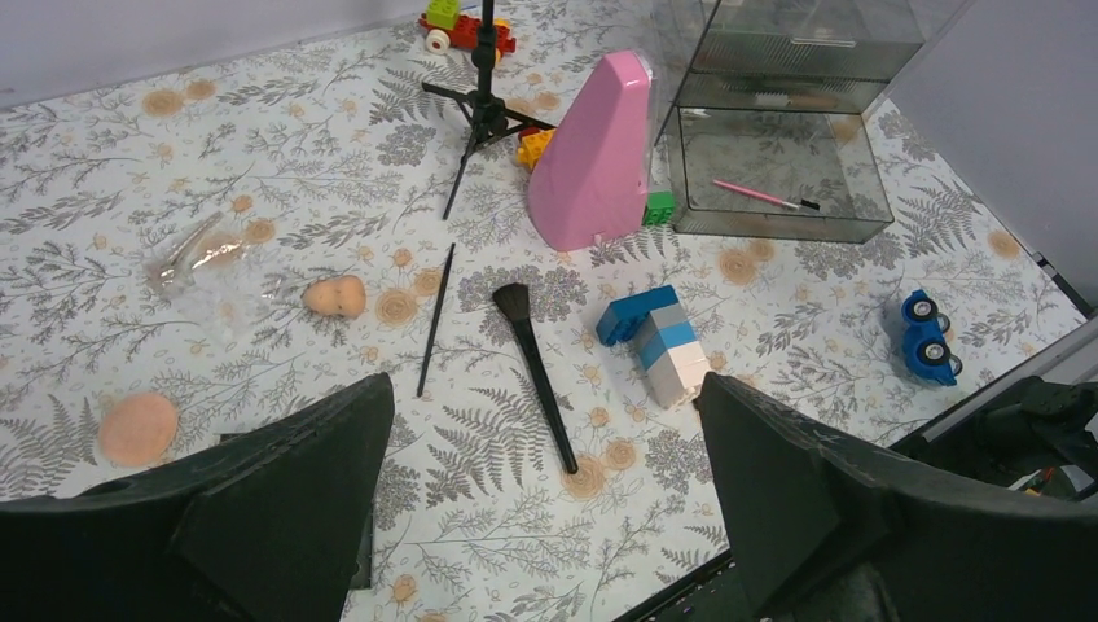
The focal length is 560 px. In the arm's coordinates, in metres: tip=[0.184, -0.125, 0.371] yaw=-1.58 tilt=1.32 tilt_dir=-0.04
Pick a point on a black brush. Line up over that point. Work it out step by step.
Black brush: pixel (513, 294)
Going straight down, the gripper lands at: (487, 518)
Gap right in the image ≈ 0.013 m
Gap up in the image ≈ 0.206 m
Image right, in the arm's axes = (cos(yaw), sin(yaw)) = (cos(-1.58), sin(-1.58)) = (-0.009, -1.000)
Image up, in the arm's axes = (-sin(yaw), cos(yaw)) = (1.000, -0.009)
Move = gap right × image right + gap up × image up = 0.013 × (-0.009, -1.000) + 0.206 × (1.000, -0.009) = (0.206, -0.015) m
Goal = tip + move = (0.184, -0.125) + (0.206, -0.015) = (0.390, -0.140) m
Length of the move = √(0.206² + (-0.015)²) = 0.207 m
Lined up already (within 0.02 m)? 0.207 ≥ 0.02, so no
